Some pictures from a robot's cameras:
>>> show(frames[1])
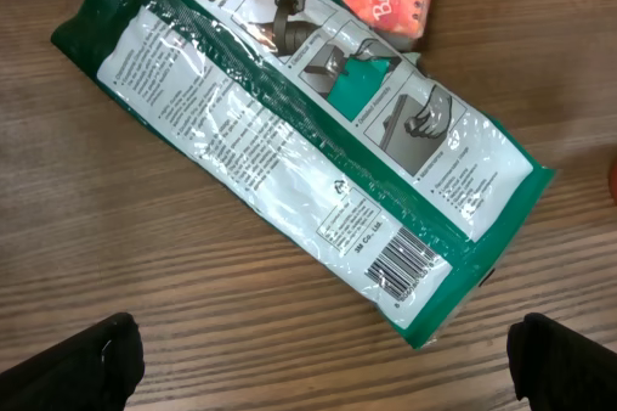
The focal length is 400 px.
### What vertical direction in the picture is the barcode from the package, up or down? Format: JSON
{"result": "down"}

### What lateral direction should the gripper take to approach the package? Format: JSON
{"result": "right"}

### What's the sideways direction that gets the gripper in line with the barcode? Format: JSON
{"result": "right"}

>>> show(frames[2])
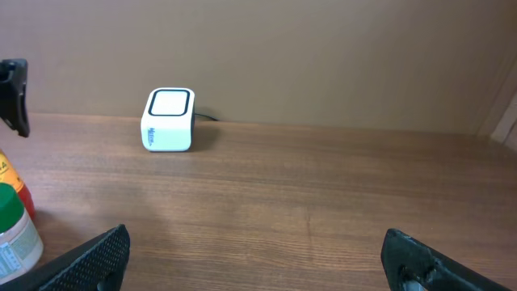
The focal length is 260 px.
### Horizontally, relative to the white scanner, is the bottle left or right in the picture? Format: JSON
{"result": "left"}

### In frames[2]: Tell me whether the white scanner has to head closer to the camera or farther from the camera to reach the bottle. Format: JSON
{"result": "closer"}

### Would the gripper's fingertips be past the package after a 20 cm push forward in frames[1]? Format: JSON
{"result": true}

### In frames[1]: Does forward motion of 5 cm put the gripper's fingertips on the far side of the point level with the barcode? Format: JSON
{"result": false}

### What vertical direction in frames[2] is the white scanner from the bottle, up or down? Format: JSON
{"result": "up"}

